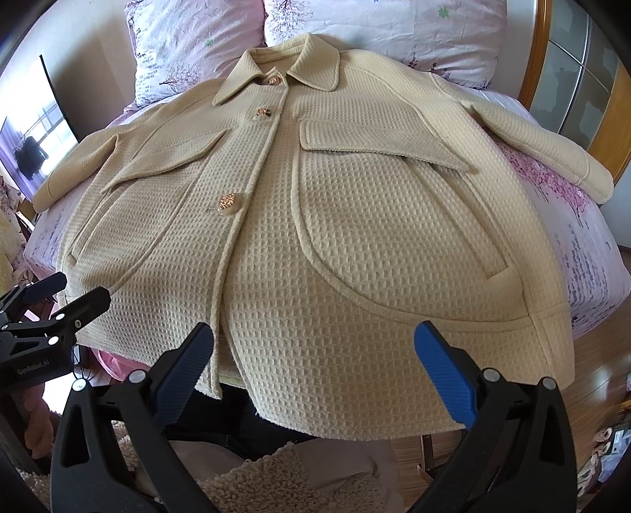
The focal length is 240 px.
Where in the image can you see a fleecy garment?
[275,482]

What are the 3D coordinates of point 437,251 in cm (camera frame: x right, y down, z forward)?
(8.0, -0.4, 14.5)

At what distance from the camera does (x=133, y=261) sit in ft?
0.534

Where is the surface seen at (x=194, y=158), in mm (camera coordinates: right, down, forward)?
(-133, -108, 229)

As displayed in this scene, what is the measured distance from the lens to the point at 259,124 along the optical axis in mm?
242

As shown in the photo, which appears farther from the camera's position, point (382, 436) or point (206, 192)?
point (206, 192)

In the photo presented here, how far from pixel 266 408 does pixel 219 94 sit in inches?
18.40

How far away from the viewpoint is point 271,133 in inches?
8.87

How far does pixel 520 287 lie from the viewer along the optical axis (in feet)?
0.438

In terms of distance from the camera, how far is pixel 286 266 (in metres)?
0.145

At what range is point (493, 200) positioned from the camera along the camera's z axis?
0.560ft

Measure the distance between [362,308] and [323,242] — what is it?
4.7 centimetres

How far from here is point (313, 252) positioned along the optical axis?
0.147 m

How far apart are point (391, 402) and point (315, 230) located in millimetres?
115

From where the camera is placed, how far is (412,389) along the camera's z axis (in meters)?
0.114

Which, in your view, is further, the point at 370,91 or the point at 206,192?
the point at 370,91

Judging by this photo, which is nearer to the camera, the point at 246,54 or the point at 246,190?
the point at 246,190

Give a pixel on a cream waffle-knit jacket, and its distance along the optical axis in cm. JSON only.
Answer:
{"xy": [355, 236], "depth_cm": 15.0}

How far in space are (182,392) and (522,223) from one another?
0.834 feet
